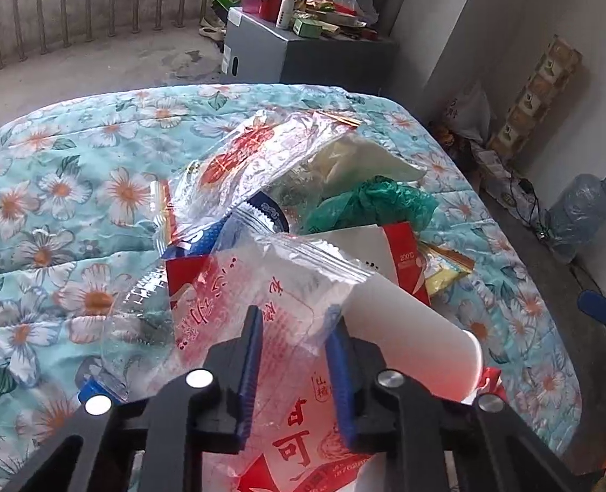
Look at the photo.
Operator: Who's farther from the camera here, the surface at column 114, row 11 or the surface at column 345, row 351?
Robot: Farther: the surface at column 114, row 11
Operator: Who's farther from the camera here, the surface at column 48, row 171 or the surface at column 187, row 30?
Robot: Farther: the surface at column 187, row 30
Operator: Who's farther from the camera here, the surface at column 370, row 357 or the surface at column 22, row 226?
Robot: Farther: the surface at column 22, row 226
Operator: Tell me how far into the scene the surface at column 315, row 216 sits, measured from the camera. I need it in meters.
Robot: Maybe 0.250 m.
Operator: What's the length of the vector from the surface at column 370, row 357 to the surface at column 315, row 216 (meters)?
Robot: About 0.168 m.
